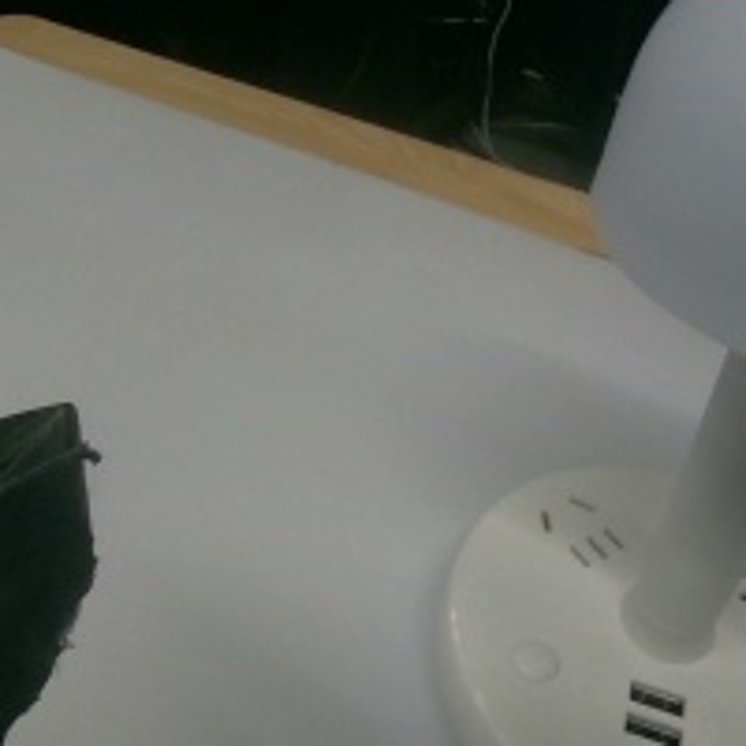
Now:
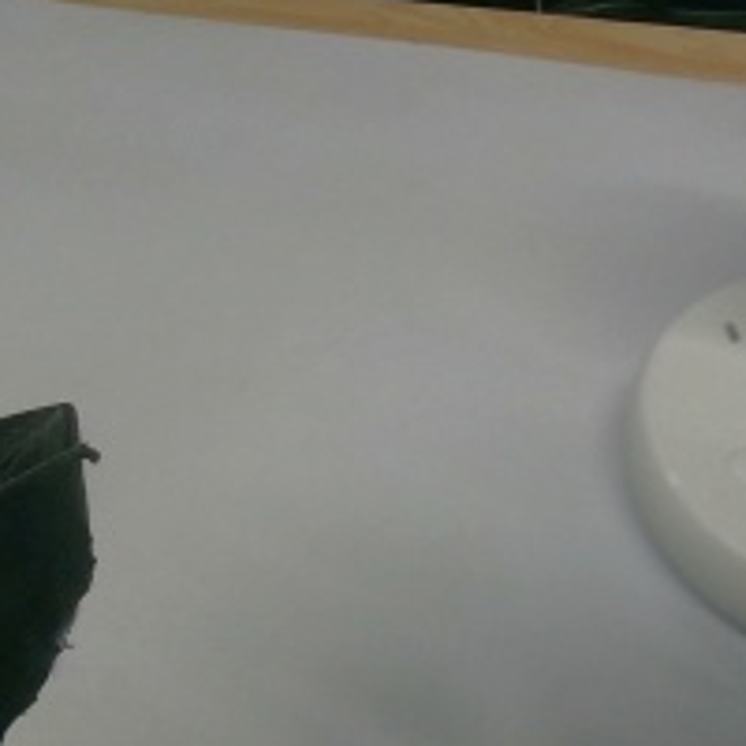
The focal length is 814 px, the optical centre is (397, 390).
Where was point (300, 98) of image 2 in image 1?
[215, 199]
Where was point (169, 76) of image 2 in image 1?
[94, 150]
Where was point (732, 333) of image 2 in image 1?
[546, 523]
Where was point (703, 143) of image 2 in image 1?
[572, 316]
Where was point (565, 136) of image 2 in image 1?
[452, 285]
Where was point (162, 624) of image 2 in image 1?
out of view
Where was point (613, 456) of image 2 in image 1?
[427, 617]
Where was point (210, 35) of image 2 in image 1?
[143, 116]
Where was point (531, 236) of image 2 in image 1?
[400, 381]
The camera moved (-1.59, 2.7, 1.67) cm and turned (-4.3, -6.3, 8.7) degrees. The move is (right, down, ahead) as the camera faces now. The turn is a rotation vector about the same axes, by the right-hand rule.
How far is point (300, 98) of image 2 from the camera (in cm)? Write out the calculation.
Same point in image 1: (215, 199)
Lens distortion: small
Corrected for the turn = (215, 199) rotated by (4.3, 6.3, -8.7) degrees = (273, 161)
Shift in y = 161 − 98 = 63 px
Pixels from centre = 161 − 390 = -229 px
Depth = (focal length × move down − pixels from centre × move ahead) ÷ shift = (814 × 2.7 − (-229) × 1.67) ÷ 63 = (2197.8 − (-382.43)) ÷ 63 = 2580.23 ÷ 63 = 41.0 cm
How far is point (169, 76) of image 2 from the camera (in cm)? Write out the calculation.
Same point in image 1: (94, 150)
Lens distortion: small
Corrected for the turn = (94, 150) rotated by (4.3, 6.3, -8.7) degrees = (150, 134)
Shift in y = 134 − 76 = 58 px
Pixels from centre = 134 − 390 = -256 px
Depth = (focal length × move down − pixels from centre × move ahead) ÷ shift = (814 × 2.7 − (-256) × 1.67) ÷ 58 = (2197.8 − (-427.52)) ÷ 58 = 2625.32 ÷ 58 = 45.3 cm
